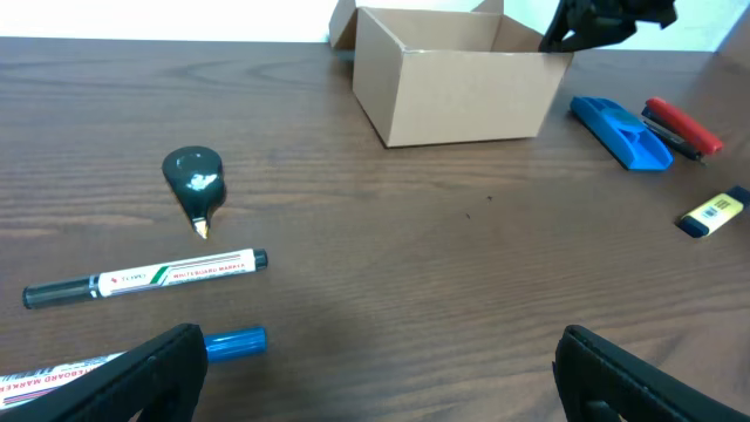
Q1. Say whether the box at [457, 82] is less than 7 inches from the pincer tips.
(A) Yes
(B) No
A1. B

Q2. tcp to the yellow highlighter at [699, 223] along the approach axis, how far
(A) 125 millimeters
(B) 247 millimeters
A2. B

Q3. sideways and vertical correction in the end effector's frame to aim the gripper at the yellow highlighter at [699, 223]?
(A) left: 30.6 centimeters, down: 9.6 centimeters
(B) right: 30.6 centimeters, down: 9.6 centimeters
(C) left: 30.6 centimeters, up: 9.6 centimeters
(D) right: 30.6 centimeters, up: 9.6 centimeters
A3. B

